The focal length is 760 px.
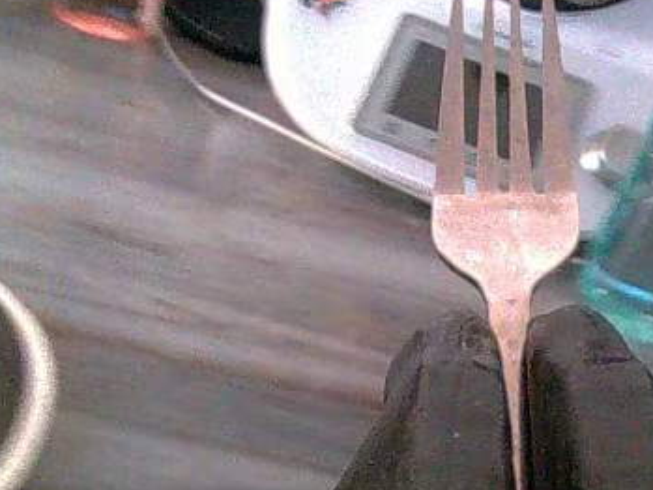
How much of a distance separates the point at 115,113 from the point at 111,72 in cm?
7.4

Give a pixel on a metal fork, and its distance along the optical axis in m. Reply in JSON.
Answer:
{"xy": [506, 208], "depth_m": 0.118}

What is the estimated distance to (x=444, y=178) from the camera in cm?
12.6

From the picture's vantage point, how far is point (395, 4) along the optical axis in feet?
1.536

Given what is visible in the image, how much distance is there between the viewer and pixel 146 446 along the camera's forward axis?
0.230 m

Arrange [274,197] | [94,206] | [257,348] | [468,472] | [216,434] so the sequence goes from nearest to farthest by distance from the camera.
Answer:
[468,472] → [216,434] → [257,348] → [94,206] → [274,197]

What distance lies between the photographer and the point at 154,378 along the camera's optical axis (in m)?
0.258

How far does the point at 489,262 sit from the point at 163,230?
258mm

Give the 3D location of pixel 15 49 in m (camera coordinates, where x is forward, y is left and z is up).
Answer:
(0.508, 0.191, 0.121)

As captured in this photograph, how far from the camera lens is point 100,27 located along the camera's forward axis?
1.912ft

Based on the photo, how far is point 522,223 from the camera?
0.380 ft

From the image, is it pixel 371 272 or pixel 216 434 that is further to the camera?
pixel 371 272

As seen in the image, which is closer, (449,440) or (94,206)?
(449,440)

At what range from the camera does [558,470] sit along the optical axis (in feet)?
0.214

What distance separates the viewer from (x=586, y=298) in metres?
0.396

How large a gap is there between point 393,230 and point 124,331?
0.603 feet

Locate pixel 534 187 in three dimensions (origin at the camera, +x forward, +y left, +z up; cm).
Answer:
(12.3, -3.4, 1.0)

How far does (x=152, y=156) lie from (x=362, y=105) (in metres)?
0.122
